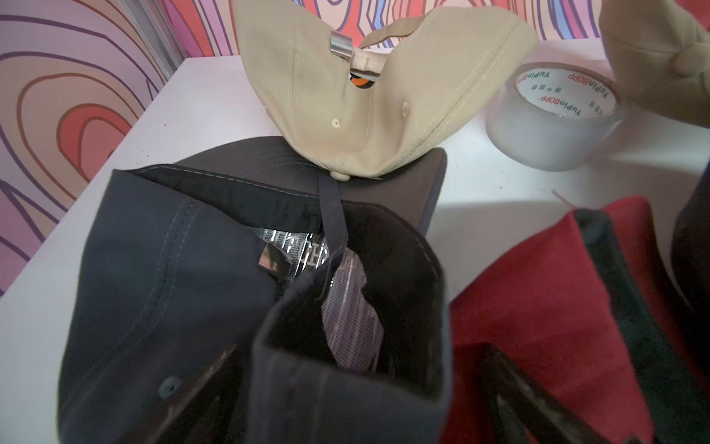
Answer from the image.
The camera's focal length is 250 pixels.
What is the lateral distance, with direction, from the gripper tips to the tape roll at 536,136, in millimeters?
My estimate is 155 mm right.
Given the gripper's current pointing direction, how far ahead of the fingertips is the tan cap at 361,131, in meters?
0.161 m forward.
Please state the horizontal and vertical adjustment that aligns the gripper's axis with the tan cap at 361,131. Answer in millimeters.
Shift 4 mm right and 53 mm up.
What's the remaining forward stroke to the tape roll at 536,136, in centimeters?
Around 15.8 cm forward.
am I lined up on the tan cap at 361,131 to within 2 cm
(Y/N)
N
